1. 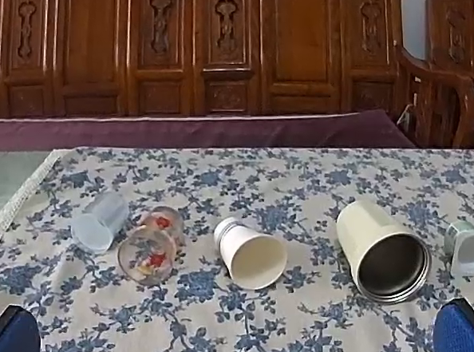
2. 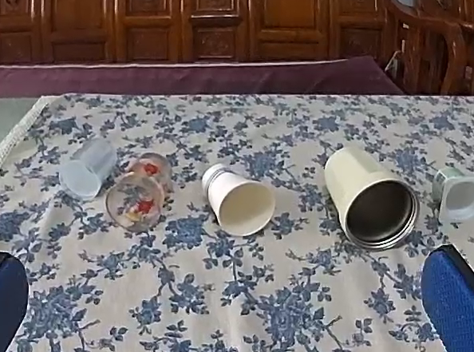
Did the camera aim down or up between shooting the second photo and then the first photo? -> up
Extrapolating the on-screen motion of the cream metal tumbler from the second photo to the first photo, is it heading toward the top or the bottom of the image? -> the bottom
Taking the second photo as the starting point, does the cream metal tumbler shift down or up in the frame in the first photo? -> down
